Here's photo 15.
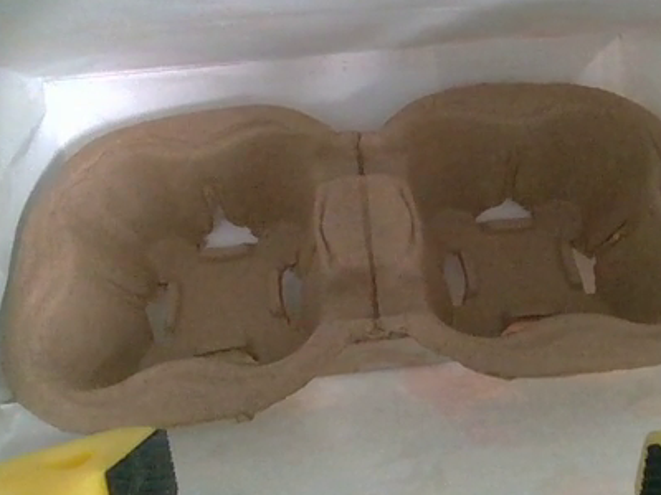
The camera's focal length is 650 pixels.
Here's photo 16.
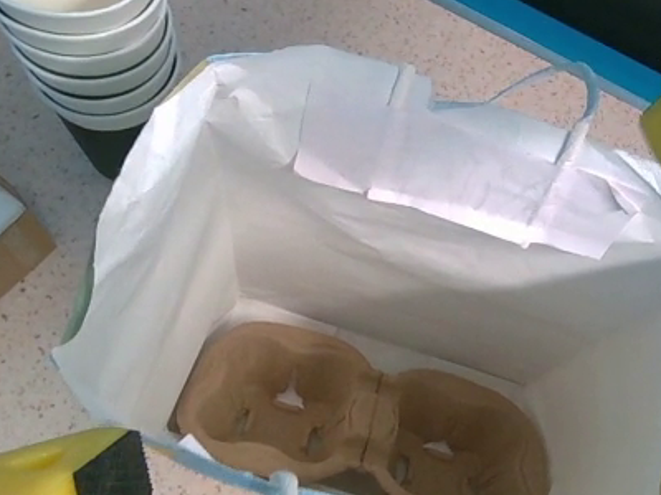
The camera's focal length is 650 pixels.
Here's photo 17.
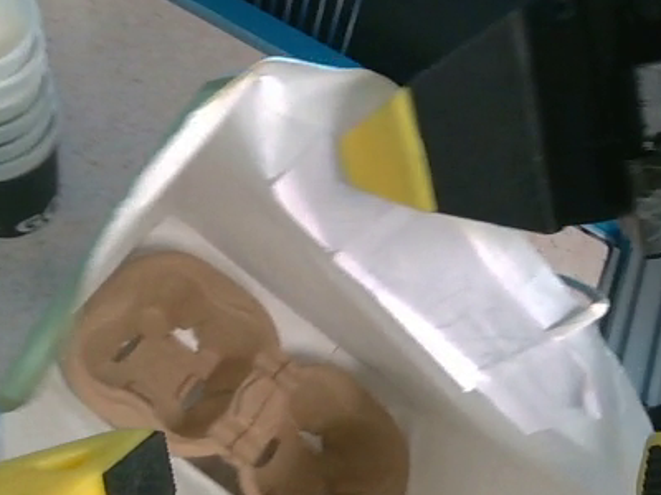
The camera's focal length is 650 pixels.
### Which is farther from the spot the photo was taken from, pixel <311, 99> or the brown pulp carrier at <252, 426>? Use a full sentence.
Comparing how far pixel <311, 99> and the brown pulp carrier at <252, 426> are from the camera, the farther is the brown pulp carrier at <252, 426>.

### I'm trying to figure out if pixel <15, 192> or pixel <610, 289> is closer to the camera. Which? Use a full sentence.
Between pixel <610, 289> and pixel <15, 192>, the nearer to the camera turns out to be pixel <15, 192>.

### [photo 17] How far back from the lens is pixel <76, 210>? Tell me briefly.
Pixel <76, 210> has a depth from the camera of 534 millimetres.

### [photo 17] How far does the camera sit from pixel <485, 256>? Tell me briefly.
The z-distance from the camera to pixel <485, 256> is 194 millimetres.

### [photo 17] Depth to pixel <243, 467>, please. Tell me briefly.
Pixel <243, 467> appears at a camera distance of 365 millimetres.

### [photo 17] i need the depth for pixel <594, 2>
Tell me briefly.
The camera is separated from pixel <594, 2> by 151 millimetres.

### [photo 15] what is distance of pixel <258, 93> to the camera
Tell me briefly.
The distance between the lens and pixel <258, 93> is 250 millimetres.

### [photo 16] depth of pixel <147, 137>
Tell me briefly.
The camera is separated from pixel <147, 137> by 204 millimetres.

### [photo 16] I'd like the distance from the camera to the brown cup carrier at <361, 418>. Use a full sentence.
The brown cup carrier at <361, 418> is at a depth of 385 millimetres.

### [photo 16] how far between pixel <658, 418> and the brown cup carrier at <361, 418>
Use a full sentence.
The estimated distance from the brown cup carrier at <361, 418> to pixel <658, 418> is 174 millimetres.

